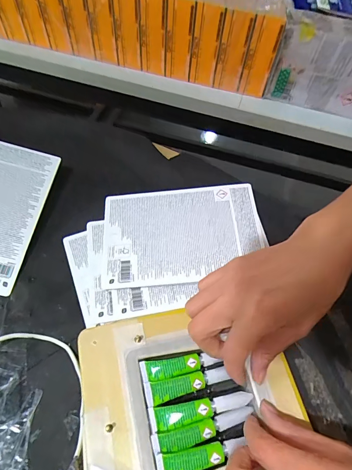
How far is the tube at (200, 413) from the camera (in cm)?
25.1
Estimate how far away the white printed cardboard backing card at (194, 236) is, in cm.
34.9
